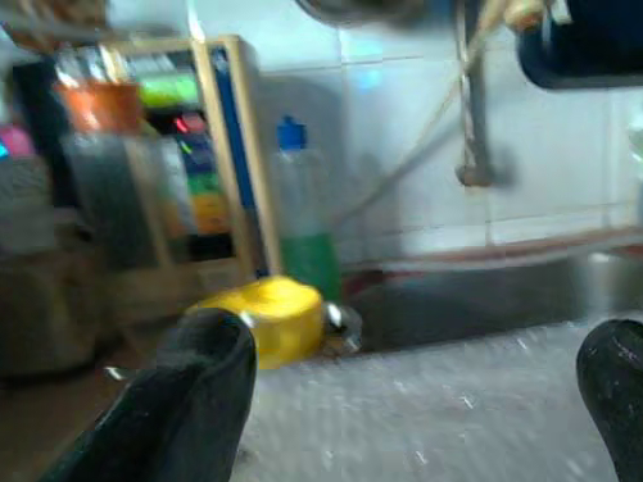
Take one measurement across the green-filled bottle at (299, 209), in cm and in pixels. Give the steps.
True size ≈ 5.0 cm
Edge pixels: (278, 213), (324, 206)
Apparent size = √((324 - 278)² + (213 - 206)²) = 47 px
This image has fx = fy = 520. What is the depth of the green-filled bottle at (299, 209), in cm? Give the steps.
Depth = focal length × true size / apparent size = 520 × 5.0 / 47 = 55.3 cm
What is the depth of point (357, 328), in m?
0.452
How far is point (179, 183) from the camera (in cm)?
54.7
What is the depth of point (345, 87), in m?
0.708
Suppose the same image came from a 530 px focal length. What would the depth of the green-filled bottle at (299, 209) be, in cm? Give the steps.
Depth = focal length × true size / apparent size = 530 × 5.0 / 47 = 56.4 cm
